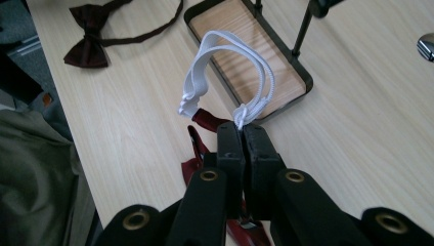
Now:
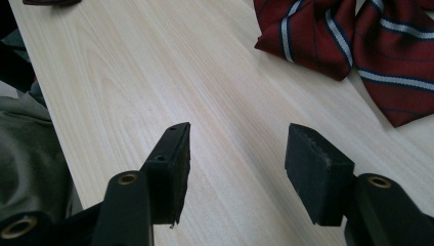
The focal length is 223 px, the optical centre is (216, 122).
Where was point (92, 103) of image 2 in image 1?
[112, 148]
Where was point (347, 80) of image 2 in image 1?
hidden
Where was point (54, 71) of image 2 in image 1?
[82, 117]
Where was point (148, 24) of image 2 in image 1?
[159, 101]
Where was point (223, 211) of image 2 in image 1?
hidden
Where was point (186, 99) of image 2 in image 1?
[178, 161]
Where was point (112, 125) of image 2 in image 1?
[125, 167]
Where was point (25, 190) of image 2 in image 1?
[44, 200]
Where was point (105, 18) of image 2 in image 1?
[127, 88]
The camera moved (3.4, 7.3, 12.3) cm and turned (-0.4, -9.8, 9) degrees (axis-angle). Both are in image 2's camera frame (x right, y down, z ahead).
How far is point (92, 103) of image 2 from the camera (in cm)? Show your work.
Match in image 1: (112, 148)
Lens distortion: small
With the camera's turn undone = (112, 148) rotated by (0.4, 9.8, -9) degrees = (160, 157)
Shift in x = 160 − 92 = 68 px
Pixels from centre = 160 − 216 = -56 px
Depth = (focal length × move right − pixels from centre × move ahead) ÷ shift = (223 × 3.4 − (-56) × 12.3) ÷ 68 = (758.2 − (-688.8)) ÷ 68 = 1447 ÷ 68 = 21.3 cm
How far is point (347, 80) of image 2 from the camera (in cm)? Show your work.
Match in image 1: hidden, so can't triangulate
Depth by eye ≈ 15.4 cm
